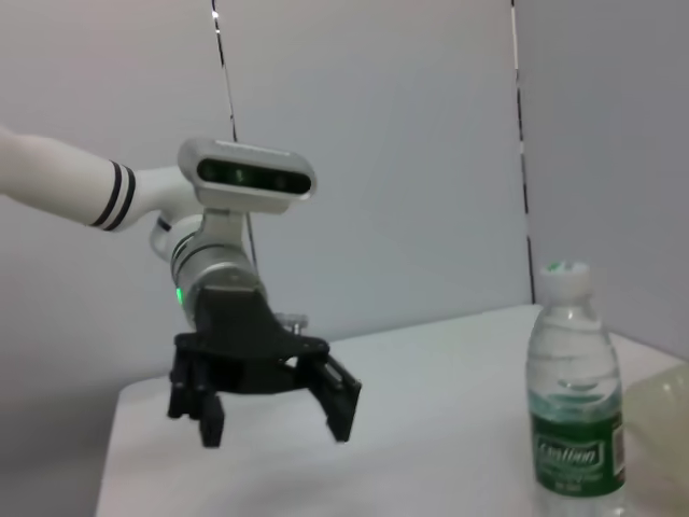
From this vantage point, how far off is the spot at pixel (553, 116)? The camera is 84.7 centimetres from the spot at pixel (553, 116).
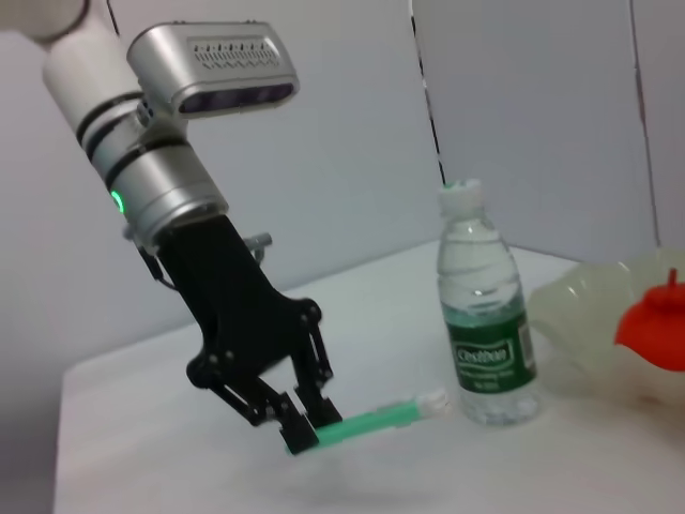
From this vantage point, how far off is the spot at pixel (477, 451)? The camera is 45.6 centimetres from the spot at pixel (477, 451).
